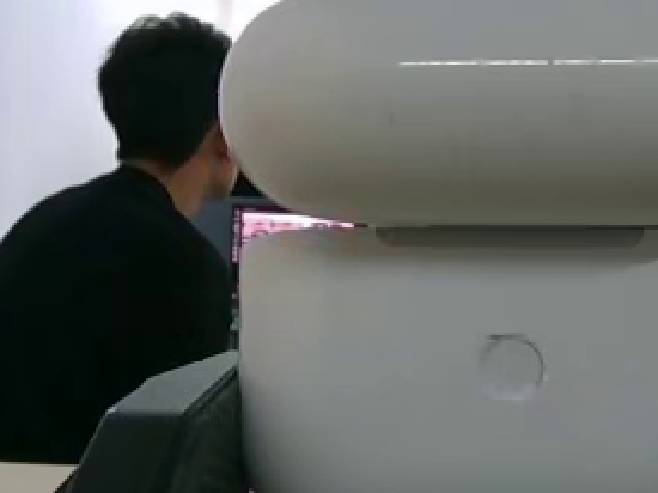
From the camera, how far is the surface at (x=362, y=242), in centimetres? Round it. Use a full sentence. The z-distance from the camera to the surface at (x=362, y=242) is 9 centimetres.
Estimate how far the surface at (x=101, y=487) lies from the surface at (x=336, y=104) in the physical scene. Measure in centimetres. Round it. Use a full sentence. Taking depth into account, the surface at (x=336, y=104) and the surface at (x=101, y=487) are 4 centimetres apart.
Measure the surface at (x=362, y=242) to the surface at (x=221, y=424), straight line. Measure in centimetres. Round it. Use a full sentence. The actual distance between the surface at (x=362, y=242) and the surface at (x=221, y=424) is close to 2 centimetres.
Can you tell how far the white case at (x=503, y=305) is from the camera, in centimetres? Round it. Use a full sentence. The white case at (x=503, y=305) sits 9 centimetres from the camera.
What's the z-distance of the surface at (x=355, y=34) from the camera, in centimetres? Round it. Use a full sentence. The camera's distance to the surface at (x=355, y=34) comes out to 8 centimetres.
How far into the scene is the surface at (x=336, y=104), counting from the camera, in centimetres? Round it. Use a full sentence. Measured from the camera, the surface at (x=336, y=104) is 8 centimetres away.
Need depth of the surface at (x=101, y=487) from the camera. Measure in centimetres. Round it. Use a full sentence. The camera is separated from the surface at (x=101, y=487) by 7 centimetres.
